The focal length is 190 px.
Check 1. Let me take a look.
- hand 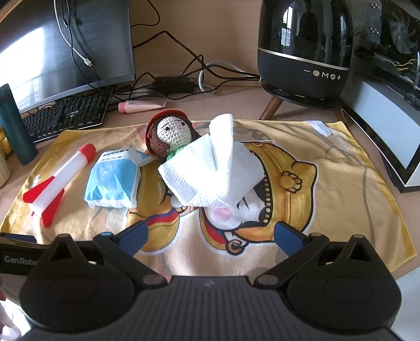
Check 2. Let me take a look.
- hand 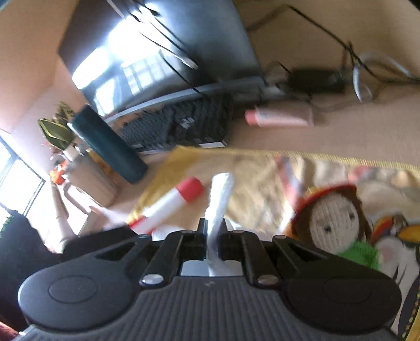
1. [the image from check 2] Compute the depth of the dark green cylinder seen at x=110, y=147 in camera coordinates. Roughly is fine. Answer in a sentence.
Looking through the camera, the dark green cylinder seen at x=110, y=147 is about 379 millimetres away.
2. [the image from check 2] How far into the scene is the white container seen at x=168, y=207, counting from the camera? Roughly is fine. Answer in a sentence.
The white container seen at x=168, y=207 sits 300 millimetres from the camera.
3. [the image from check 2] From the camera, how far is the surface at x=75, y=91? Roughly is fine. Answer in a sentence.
The distance between the camera and the surface at x=75, y=91 comes out to 867 millimetres.
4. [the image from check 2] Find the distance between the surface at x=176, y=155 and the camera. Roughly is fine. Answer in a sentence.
The surface at x=176, y=155 is at a depth of 404 millimetres.
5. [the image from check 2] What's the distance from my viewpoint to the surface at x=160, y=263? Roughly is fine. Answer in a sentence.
Measured from the camera, the surface at x=160, y=263 is 62 millimetres away.
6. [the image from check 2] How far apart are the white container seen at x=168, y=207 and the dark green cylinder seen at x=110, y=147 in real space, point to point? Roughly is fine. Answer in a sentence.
The Euclidean distance from the white container seen at x=168, y=207 to the dark green cylinder seen at x=110, y=147 measures 201 millimetres.
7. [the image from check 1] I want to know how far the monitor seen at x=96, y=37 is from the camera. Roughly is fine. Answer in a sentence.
The distance from the camera to the monitor seen at x=96, y=37 is 304 millimetres.
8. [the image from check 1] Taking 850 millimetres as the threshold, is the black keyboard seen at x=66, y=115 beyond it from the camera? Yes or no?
No
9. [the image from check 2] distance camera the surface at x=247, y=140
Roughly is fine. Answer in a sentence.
From where the picture was taken, the surface at x=247, y=140 is about 339 millimetres away.
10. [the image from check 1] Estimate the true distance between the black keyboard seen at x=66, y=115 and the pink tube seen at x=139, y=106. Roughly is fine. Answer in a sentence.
A straight line from the black keyboard seen at x=66, y=115 to the pink tube seen at x=139, y=106 would be 222 millimetres long.
